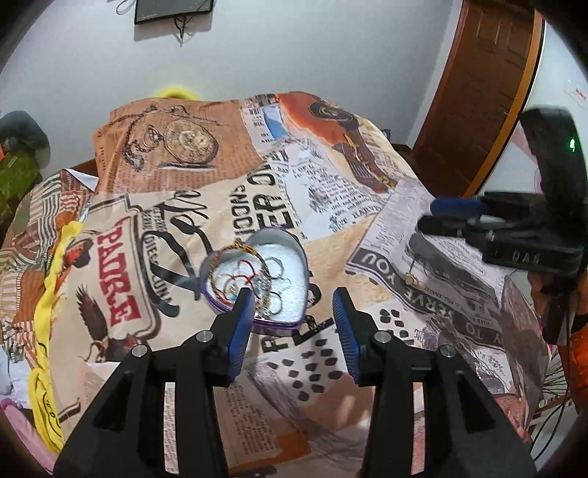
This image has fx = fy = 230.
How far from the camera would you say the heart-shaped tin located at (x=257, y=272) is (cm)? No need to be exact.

20 cm

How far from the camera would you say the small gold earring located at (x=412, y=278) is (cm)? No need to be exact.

22 cm

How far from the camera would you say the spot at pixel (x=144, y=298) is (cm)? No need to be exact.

18 cm

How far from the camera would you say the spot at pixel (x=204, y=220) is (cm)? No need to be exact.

25 cm

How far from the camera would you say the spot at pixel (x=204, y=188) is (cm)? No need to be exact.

35 cm

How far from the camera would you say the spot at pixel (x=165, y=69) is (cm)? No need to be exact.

80 cm

